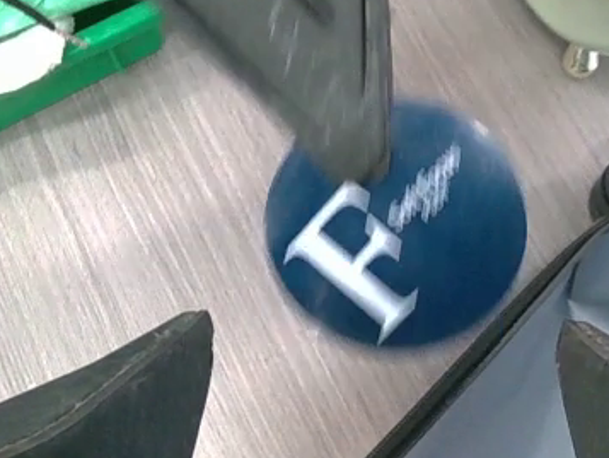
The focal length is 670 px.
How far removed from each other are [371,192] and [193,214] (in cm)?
29.5

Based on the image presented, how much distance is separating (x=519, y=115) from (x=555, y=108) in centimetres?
2.8

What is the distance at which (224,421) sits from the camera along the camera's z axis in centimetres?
40.5

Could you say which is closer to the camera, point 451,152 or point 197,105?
point 451,152

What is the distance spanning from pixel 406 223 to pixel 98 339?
30.6 cm

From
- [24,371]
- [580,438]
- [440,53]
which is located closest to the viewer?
[580,438]

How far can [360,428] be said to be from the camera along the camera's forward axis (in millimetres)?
403

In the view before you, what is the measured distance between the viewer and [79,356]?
0.415 meters

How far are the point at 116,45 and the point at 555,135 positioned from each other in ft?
0.973

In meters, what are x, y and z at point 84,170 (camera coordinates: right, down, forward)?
(-0.138, -0.037, 0.446)

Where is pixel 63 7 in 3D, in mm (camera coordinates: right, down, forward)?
(-132, -123, 391)

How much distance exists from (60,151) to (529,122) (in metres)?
0.315

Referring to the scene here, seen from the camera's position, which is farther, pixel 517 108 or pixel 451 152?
pixel 517 108

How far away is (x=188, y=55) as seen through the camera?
468mm

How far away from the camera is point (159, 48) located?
46.8 centimetres

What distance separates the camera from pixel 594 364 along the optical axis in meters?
0.114

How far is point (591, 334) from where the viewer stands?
0.407 feet

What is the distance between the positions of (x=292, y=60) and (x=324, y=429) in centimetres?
30.2

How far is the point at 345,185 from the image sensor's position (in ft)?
0.511

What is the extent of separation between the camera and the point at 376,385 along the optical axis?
41.0 centimetres

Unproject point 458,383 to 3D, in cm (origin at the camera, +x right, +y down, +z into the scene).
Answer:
(7.0, 7.0, 29.8)

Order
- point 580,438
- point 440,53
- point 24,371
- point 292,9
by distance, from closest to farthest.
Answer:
point 580,438, point 292,9, point 24,371, point 440,53
